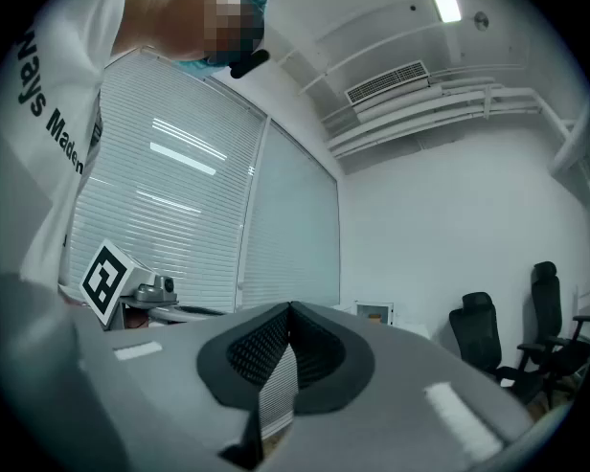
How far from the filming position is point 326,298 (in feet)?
4.16

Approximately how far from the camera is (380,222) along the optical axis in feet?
5.35

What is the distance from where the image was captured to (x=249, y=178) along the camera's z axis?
834 millimetres

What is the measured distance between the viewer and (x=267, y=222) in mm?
899

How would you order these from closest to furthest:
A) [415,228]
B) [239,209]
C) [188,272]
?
[188,272], [239,209], [415,228]

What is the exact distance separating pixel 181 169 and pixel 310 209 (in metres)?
1.00

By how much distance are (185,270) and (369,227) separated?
6.135ft

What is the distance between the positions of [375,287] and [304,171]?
1.49 metres

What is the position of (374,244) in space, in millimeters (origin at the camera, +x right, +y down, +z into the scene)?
(960, 106, 1634)

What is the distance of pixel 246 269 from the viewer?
74.5 centimetres

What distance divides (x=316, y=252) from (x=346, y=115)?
195.2 centimetres

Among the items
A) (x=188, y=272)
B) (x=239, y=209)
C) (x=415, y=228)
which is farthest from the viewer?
(x=415, y=228)

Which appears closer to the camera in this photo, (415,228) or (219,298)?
(219,298)

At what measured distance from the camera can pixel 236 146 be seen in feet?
2.57

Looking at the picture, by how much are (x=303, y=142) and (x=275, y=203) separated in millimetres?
861

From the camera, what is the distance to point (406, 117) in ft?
3.78

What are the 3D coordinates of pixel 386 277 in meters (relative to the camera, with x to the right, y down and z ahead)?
(1.033, 0.468, 1.451)

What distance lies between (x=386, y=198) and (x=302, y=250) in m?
1.36

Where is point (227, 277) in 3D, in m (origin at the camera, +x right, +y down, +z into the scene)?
(-0.335, 0.206, 0.668)

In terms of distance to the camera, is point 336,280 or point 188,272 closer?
point 188,272

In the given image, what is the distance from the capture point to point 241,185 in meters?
0.80

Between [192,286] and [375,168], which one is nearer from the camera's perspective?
[192,286]

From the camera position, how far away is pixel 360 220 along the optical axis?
1.82 meters
